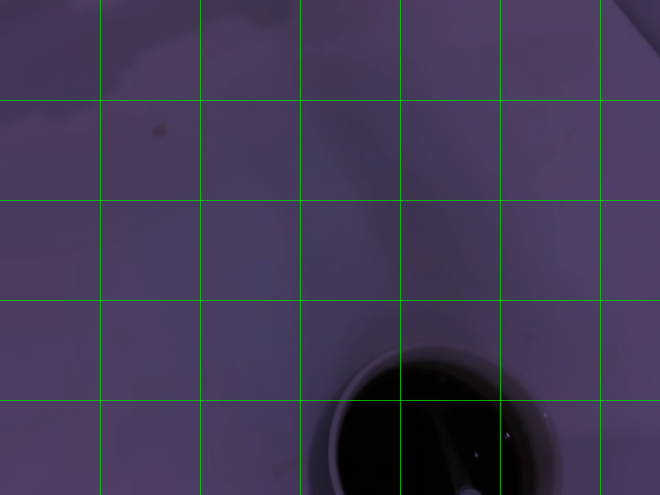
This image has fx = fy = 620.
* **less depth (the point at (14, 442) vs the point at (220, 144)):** The point at (14, 442)
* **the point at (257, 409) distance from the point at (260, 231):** 94 mm
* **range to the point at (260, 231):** 335 mm
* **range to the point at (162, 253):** 327 mm
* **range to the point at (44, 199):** 338 mm
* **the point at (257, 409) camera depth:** 295 mm
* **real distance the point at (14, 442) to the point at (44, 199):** 127 mm
